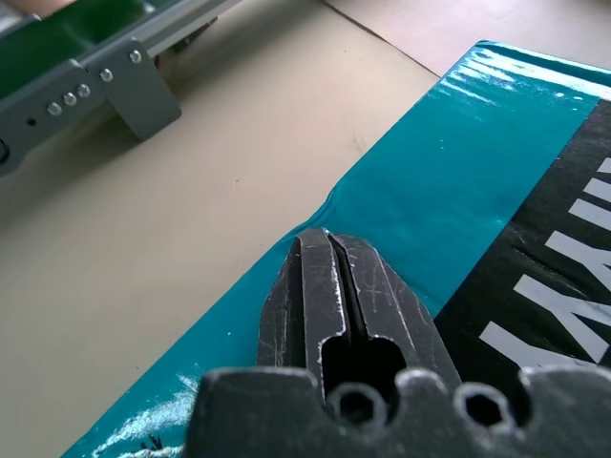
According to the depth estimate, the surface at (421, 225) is 117 millimeters from the camera.
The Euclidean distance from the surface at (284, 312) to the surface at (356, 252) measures 21 millimeters.
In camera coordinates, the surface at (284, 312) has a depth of 67 millimeters.
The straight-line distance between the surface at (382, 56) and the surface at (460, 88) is 138 millimeters.
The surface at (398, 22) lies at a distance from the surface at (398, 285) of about 284 millimeters.
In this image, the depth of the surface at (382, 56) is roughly 273 millimeters.
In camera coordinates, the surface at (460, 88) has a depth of 153 millimeters.
